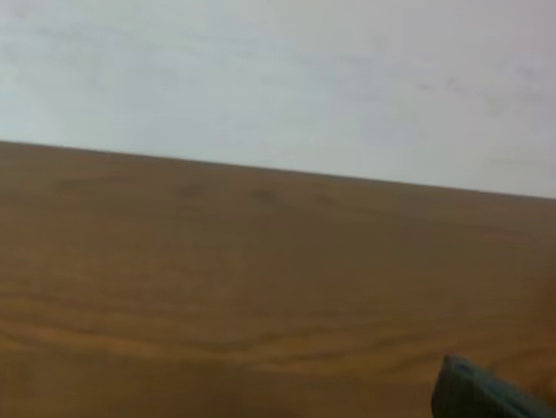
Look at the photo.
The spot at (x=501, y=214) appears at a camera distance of 63.2cm.
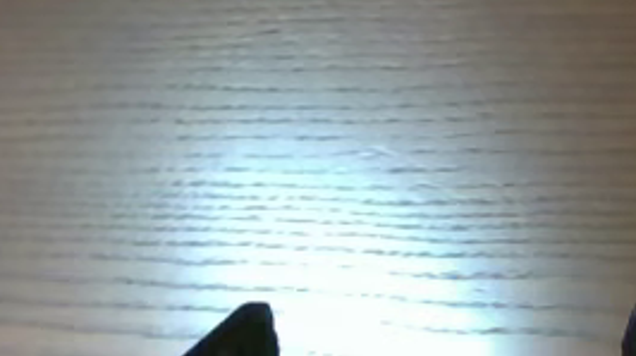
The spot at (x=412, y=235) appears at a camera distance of 24.9cm.
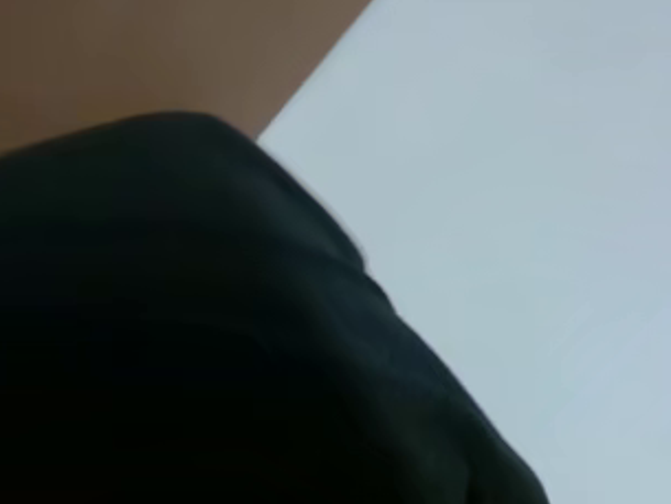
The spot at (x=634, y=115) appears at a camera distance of 43.7cm.
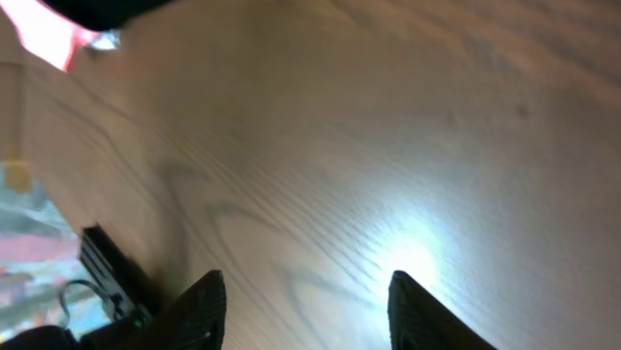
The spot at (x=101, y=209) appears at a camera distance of 51.2cm.
